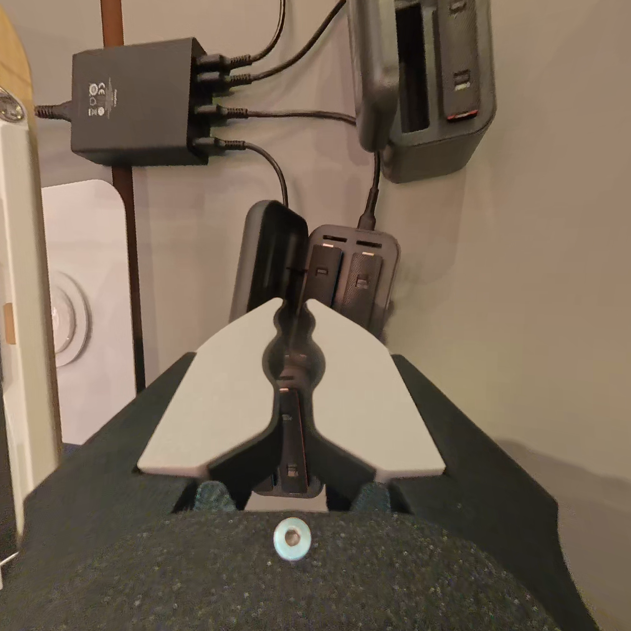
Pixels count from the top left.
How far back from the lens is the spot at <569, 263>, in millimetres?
That's 182 millimetres.
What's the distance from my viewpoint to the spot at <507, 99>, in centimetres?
I'd estimate 18.5 centimetres.
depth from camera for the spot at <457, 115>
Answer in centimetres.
Its depth is about 14.2 centimetres.
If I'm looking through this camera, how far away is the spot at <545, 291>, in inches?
It's 7.3 inches away.
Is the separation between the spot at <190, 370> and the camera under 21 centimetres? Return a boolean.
true
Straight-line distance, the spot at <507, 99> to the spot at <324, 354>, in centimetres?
Looks like 19.2 centimetres.
